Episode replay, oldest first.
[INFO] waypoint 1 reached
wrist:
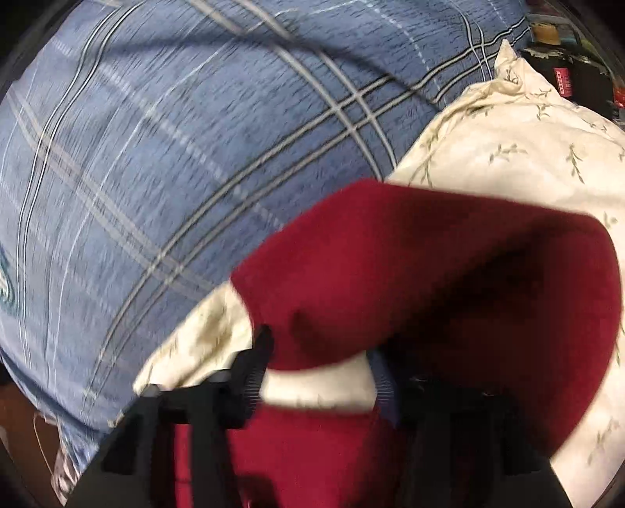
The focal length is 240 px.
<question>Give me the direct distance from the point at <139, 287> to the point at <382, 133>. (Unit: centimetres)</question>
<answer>roughly 19 centimeters</answer>
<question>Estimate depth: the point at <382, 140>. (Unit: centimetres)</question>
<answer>Looks like 12 centimeters.</answer>
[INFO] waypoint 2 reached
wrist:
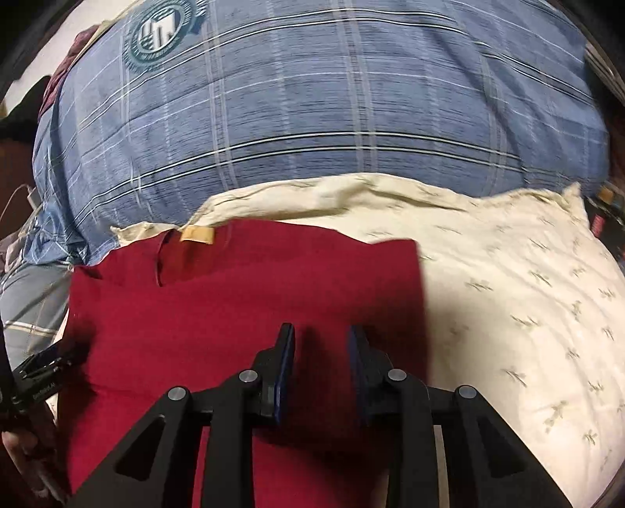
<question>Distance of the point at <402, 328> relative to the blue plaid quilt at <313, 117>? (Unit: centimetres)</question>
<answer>Close to 21 centimeters.</answer>
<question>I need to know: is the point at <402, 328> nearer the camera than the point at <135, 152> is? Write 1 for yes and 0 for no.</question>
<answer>1</answer>
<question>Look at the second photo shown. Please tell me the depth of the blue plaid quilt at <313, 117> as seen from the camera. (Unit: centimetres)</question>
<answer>21 centimeters, roughly.</answer>
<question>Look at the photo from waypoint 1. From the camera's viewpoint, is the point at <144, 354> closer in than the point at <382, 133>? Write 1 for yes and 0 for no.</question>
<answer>0</answer>
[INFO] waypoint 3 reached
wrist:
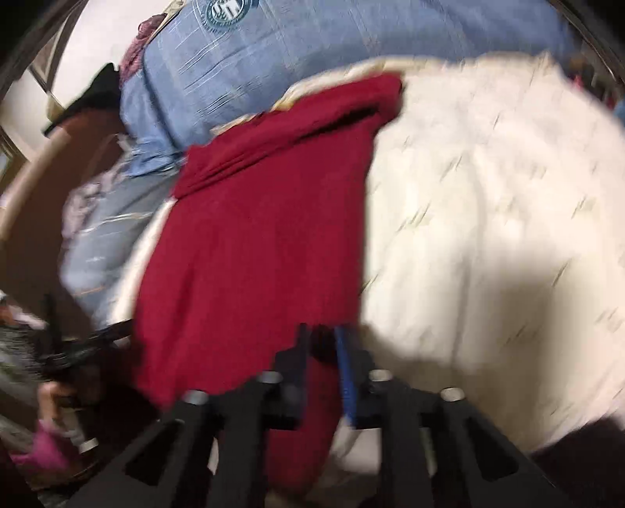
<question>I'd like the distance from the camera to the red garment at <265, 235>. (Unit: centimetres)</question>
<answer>That's 20 centimeters.</answer>
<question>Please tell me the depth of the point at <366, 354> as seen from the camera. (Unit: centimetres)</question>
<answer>Around 9 centimeters.</answer>
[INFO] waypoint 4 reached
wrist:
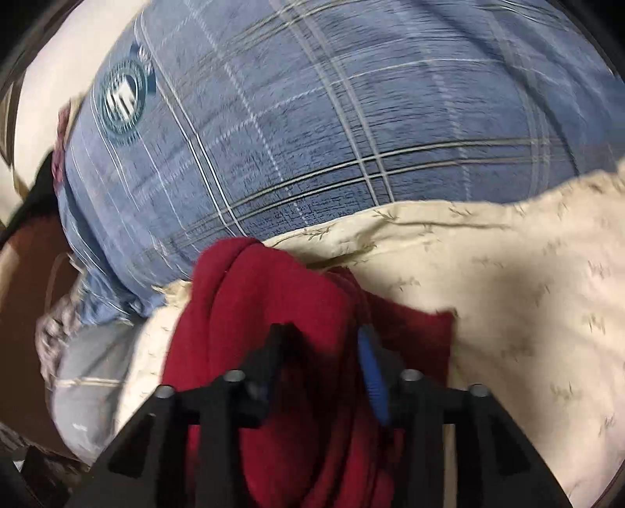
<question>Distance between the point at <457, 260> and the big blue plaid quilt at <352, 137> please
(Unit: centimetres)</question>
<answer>Straight line: 12 centimeters.</answer>
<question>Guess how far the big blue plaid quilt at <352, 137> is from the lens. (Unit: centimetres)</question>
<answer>Its depth is about 16 centimeters.</answer>
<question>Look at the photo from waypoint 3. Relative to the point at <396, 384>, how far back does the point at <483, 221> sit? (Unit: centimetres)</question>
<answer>Around 5 centimeters, I think.</answer>
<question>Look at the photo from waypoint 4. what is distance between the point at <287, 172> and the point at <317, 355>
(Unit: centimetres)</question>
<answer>It comes to 15 centimeters.</answer>
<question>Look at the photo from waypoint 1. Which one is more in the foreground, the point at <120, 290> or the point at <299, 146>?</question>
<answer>The point at <299, 146> sits closer.</answer>
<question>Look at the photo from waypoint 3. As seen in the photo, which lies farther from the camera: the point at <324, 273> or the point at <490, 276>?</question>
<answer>That would be the point at <324, 273>.</answer>
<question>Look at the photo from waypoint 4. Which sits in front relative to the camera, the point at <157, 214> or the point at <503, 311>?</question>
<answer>The nearer one is the point at <503, 311>.</answer>
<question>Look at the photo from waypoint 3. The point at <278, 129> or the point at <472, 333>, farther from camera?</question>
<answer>The point at <278, 129>.</answer>
